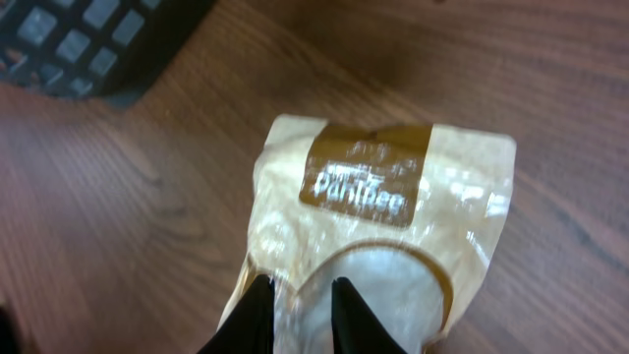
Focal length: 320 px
The gripper needs to line up with the packet at pixel <380, 206>; what side-to-side move does that take? For the packet at pixel <380, 206>: 4.0 cm right.
Advance the TCP 20 cm along its approach direction: would it remain short of the packet at pixel <380, 206>? (yes/no) no
